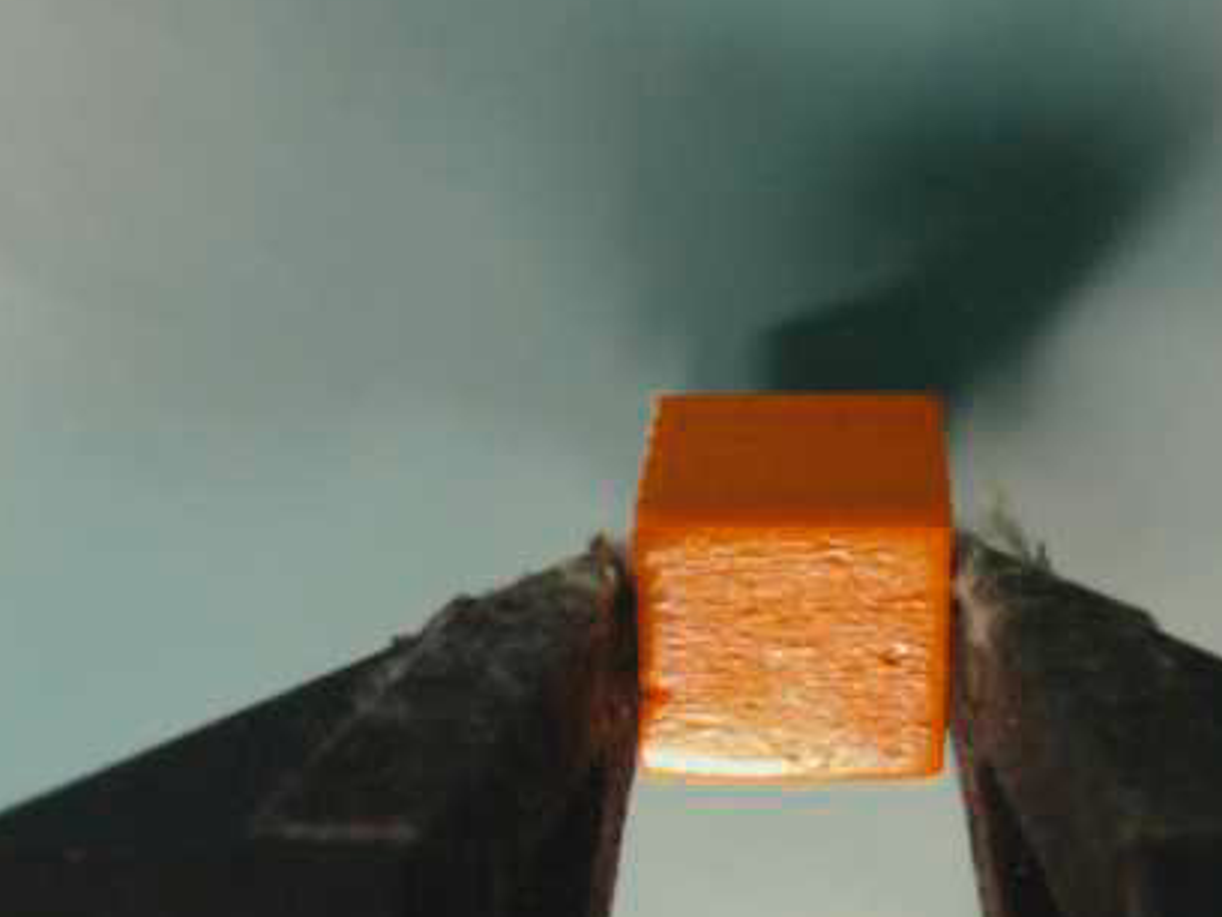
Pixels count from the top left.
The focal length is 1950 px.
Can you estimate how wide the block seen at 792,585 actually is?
2.2 centimeters
